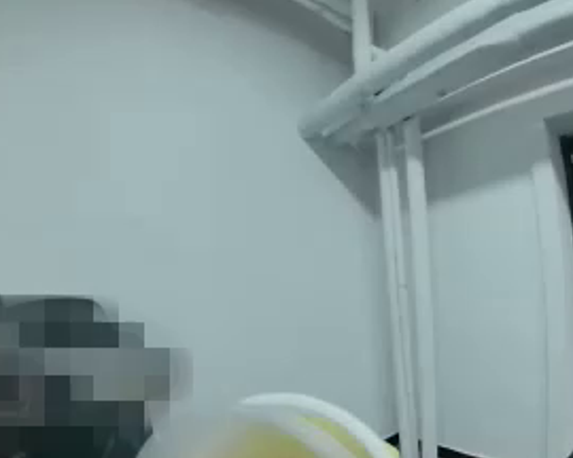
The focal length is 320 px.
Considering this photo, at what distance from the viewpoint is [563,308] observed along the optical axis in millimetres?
972

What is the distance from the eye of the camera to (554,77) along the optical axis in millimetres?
1128

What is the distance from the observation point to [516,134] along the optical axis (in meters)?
1.265

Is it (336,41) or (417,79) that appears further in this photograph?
(336,41)

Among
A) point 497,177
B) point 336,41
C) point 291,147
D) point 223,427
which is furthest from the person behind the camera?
point 336,41

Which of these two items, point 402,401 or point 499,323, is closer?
point 499,323

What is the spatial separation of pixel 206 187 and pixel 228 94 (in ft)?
1.702

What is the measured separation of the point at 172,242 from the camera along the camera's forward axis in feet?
4.754

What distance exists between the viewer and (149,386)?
0.170 m

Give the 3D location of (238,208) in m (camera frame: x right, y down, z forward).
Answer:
(-0.228, -0.098, 1.637)

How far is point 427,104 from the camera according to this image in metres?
1.474

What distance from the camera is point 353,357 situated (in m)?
1.725

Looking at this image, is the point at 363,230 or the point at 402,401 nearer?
the point at 402,401

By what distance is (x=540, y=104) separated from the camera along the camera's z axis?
1172 mm

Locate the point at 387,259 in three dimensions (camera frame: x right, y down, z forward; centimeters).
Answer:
(51.8, 15.0, 163.6)

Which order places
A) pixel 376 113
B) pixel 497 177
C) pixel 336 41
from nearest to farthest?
1. pixel 497 177
2. pixel 376 113
3. pixel 336 41

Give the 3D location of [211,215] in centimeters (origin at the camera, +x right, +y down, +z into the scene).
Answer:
(-34.4, -6.7, 156.4)

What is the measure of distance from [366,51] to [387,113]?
322 millimetres

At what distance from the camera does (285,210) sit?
5.763 ft

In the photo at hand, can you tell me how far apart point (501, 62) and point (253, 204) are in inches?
50.36

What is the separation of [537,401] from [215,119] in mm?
2043

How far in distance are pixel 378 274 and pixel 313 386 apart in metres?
0.809

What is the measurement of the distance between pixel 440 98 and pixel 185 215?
4.147 feet
